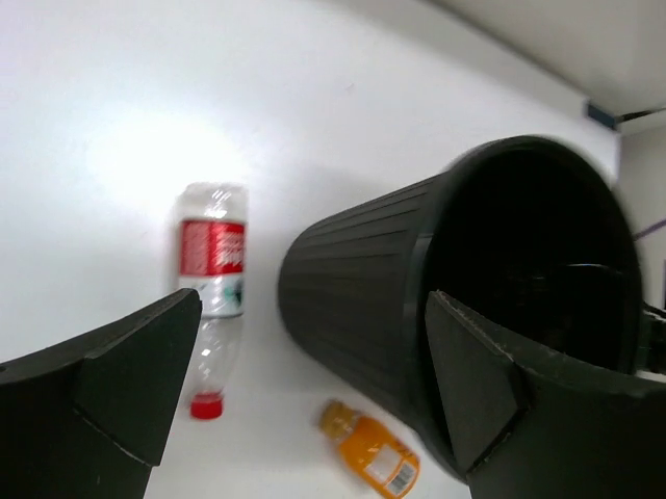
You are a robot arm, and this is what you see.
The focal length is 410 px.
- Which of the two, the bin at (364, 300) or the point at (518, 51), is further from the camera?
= point at (518, 51)
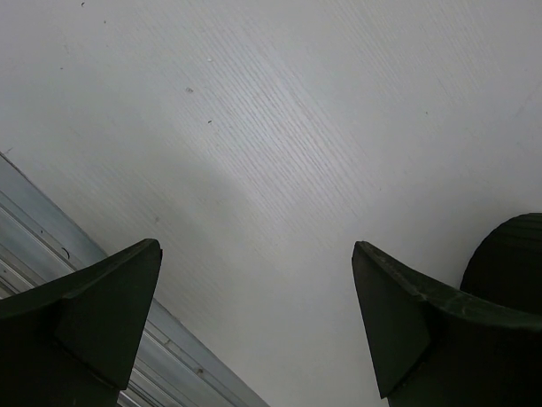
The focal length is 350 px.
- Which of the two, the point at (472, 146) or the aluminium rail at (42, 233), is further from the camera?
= point at (472, 146)
